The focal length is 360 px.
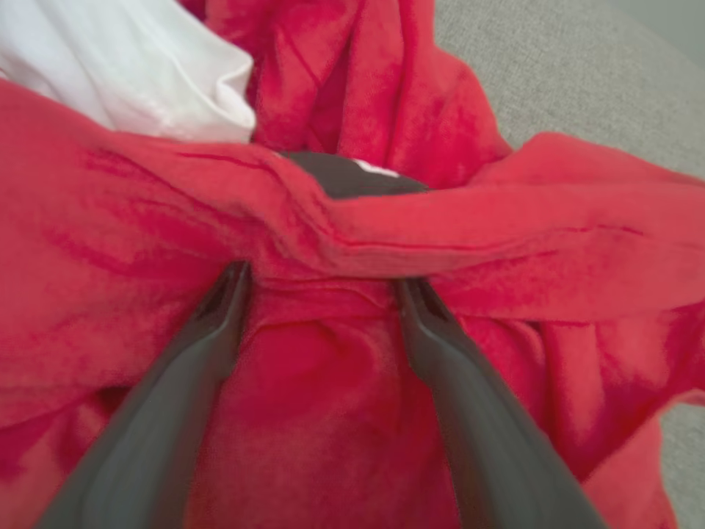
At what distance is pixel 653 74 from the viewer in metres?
0.19

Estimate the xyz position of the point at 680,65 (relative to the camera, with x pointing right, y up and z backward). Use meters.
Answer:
(0.175, 0.107, -0.199)

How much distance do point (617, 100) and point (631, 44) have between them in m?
0.05

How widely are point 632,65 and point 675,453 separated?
0.574 feet

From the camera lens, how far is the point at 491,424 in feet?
0.22

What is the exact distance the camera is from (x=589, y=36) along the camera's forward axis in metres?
0.18

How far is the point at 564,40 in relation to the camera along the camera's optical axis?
178 millimetres

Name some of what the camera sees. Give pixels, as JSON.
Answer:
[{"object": "white cloth", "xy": [98, 67]}]

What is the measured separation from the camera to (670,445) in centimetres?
13.3

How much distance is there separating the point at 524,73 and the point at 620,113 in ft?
0.16

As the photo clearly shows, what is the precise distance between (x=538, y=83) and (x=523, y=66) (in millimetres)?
10

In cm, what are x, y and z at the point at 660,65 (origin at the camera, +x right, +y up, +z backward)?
(15.9, 10.3, -19.2)

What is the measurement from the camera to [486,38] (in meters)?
0.17

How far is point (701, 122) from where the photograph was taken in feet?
0.60

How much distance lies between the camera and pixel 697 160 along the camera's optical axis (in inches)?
6.79
